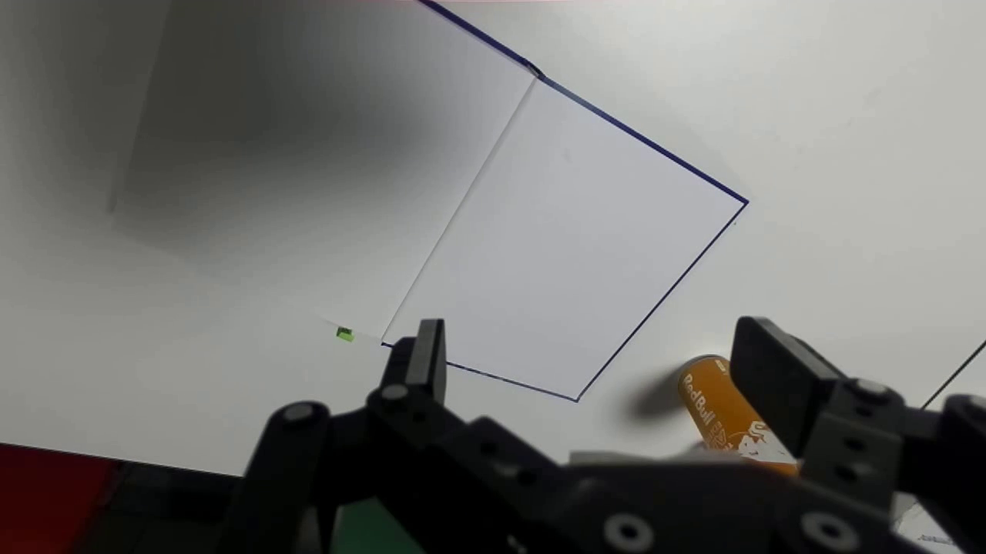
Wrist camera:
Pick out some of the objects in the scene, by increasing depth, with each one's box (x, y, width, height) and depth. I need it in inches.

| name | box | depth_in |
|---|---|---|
| open book | [115, 0, 631, 401] | 14.7 |
| orange Red Bull can | [679, 355, 118, 120] | 16.8 |

